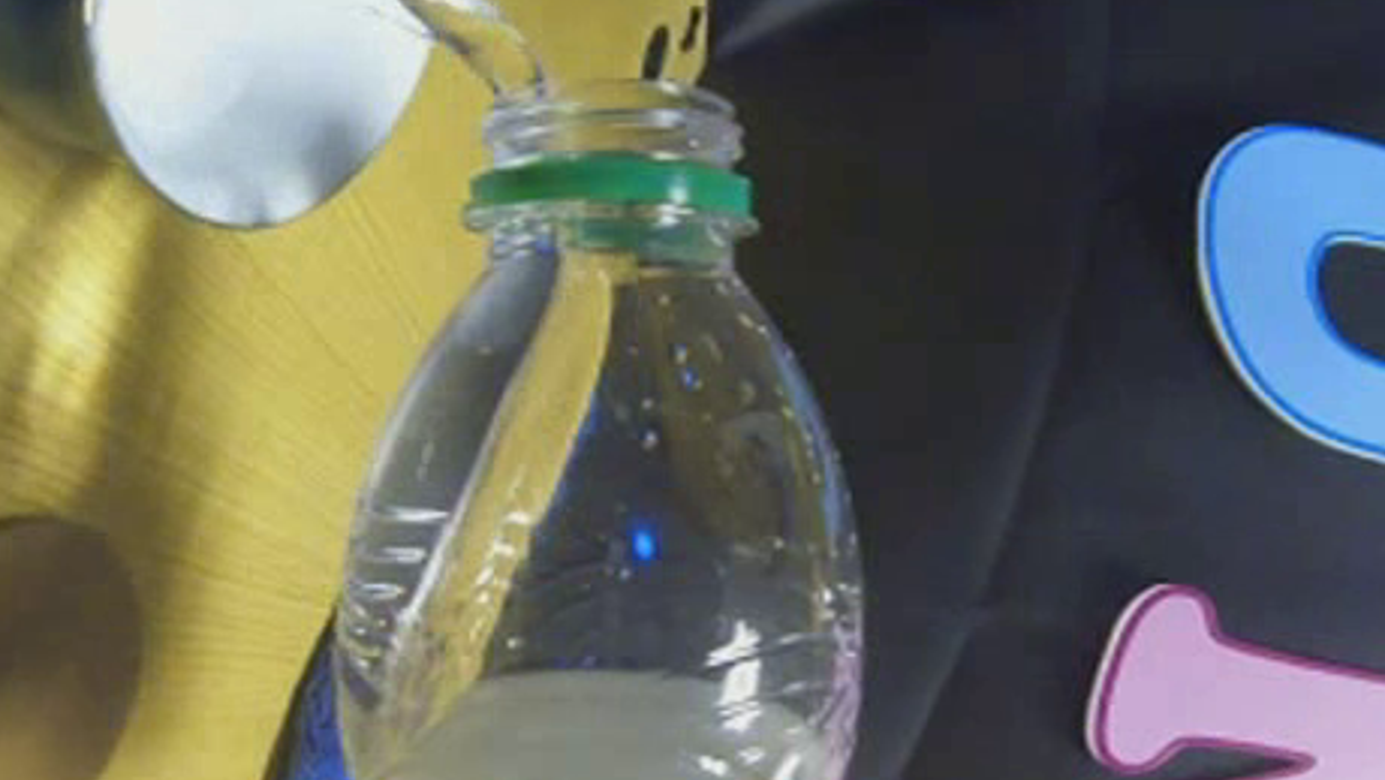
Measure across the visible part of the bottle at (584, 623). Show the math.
True span ≈ 6.0 cm
Edge pixels: (338, 623), (859, 623)
Span in the image = 859 − 338 = 521 px
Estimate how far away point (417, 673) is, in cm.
10.2
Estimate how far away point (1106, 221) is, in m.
0.496
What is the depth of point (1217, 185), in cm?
46.4
